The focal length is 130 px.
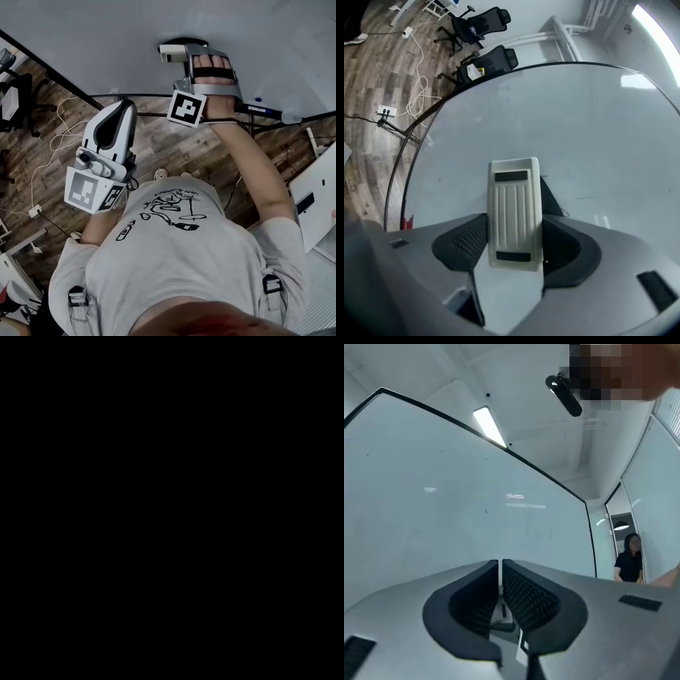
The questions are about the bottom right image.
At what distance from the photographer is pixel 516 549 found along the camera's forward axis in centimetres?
36.4

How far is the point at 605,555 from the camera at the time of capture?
2248mm

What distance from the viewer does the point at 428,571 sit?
0.21 m

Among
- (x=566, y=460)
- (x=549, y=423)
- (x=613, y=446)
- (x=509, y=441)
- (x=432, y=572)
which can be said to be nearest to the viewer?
(x=432, y=572)

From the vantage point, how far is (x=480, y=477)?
13.81 inches

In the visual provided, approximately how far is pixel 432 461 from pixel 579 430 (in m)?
2.62

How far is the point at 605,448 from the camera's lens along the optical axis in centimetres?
187.1

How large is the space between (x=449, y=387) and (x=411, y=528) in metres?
1.95

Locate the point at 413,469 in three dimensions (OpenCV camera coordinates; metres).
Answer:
(-0.215, -0.091, 0.233)

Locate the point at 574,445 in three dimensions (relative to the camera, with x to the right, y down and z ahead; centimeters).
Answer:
(126.7, -130.1, 234.1)

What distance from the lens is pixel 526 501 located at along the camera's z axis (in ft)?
1.50

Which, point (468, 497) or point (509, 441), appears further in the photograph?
point (509, 441)

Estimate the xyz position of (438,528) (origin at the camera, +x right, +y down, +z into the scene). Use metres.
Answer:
(-0.146, 0.036, 0.245)

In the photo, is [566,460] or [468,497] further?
[566,460]

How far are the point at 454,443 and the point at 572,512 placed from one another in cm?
64.8

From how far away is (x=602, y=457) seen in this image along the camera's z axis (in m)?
2.09

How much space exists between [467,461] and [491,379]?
73.10 inches

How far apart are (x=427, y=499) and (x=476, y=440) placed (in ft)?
0.83

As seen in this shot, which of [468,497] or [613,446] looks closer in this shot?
[468,497]

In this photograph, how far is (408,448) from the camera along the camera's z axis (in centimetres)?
23.2

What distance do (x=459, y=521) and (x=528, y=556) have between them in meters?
0.23

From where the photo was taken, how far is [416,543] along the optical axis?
0.689 feet

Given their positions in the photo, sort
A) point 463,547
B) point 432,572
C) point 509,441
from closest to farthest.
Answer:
point 432,572
point 463,547
point 509,441
